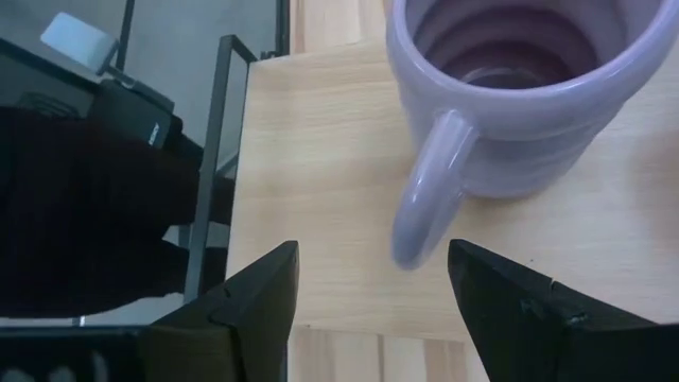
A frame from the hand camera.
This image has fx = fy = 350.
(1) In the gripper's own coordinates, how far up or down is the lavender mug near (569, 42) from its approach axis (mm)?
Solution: Move the gripper 64 millimeters up.
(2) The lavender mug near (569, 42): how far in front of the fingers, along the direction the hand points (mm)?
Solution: 63 millimeters or so.
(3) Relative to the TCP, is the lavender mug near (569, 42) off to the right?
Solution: Yes
